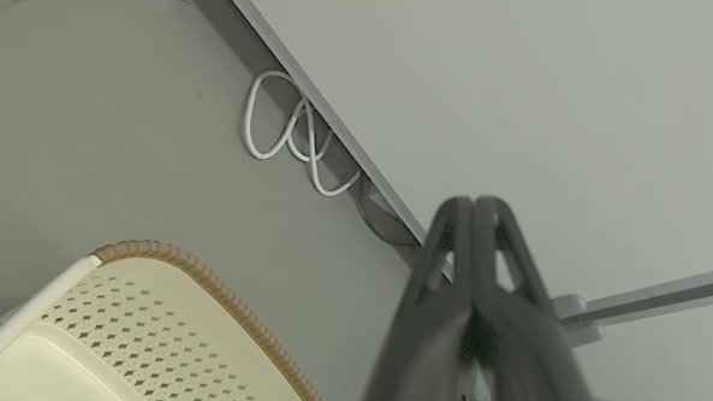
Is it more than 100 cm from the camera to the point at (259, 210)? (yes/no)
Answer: No.
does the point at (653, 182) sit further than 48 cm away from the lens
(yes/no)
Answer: Yes.
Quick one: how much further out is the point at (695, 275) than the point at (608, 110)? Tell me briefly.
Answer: About 12 cm further away.
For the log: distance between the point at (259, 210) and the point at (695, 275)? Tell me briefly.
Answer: About 61 cm, straight-line.
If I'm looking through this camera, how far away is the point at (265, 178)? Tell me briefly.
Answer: About 77 cm.
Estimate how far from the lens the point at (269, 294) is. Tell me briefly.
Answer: About 72 cm from the camera.
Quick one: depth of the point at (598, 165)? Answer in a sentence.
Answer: Its depth is about 71 cm.
